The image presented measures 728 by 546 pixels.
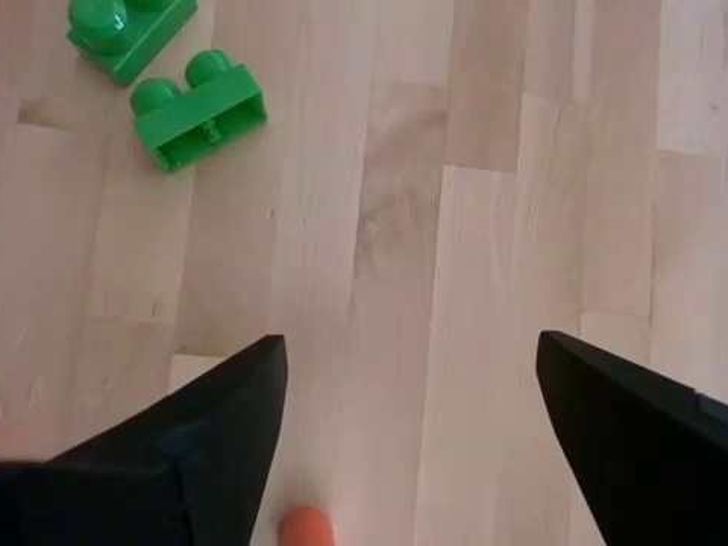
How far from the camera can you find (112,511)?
0.046m

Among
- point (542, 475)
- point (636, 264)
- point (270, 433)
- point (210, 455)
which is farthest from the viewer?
point (636, 264)

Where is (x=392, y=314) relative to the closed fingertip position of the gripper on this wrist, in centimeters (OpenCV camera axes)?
(0.7, 0.5, 17.1)

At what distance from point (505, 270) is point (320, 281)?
4.34 inches

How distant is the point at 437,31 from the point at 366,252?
0.476ft

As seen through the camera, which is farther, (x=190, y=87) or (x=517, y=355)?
(x=517, y=355)

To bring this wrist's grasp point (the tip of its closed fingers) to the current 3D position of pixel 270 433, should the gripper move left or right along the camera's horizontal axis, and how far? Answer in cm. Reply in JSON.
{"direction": "left", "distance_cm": 2.7}

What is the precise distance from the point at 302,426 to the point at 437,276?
0.113 metres

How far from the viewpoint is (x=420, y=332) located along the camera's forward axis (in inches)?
11.11

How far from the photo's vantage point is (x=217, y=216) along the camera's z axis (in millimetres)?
270

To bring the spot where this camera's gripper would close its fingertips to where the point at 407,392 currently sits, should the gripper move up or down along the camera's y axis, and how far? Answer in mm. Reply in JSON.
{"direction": "down", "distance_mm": 48}

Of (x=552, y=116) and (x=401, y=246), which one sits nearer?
(x=401, y=246)

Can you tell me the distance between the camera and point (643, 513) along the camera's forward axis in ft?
0.245

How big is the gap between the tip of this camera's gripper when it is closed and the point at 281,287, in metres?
0.173

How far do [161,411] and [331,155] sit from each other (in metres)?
0.231

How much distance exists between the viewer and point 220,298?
26.7cm

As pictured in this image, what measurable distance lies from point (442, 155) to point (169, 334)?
185 millimetres

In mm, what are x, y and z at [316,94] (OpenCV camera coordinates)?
(-28, -104, 286)

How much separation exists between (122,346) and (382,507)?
0.542ft

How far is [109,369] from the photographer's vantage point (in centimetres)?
25.5

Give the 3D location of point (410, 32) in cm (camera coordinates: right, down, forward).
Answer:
(2.8, -14.6, 29.9)

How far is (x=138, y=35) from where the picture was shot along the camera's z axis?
0.251m

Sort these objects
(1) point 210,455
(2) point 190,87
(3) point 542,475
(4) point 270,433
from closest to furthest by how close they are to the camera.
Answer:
(1) point 210,455 → (4) point 270,433 → (2) point 190,87 → (3) point 542,475

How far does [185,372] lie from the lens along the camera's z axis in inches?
10.25

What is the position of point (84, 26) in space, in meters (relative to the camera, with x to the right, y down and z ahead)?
(-0.134, -0.118, 0.232)

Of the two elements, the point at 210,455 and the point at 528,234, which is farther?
the point at 528,234

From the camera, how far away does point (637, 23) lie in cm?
32.5
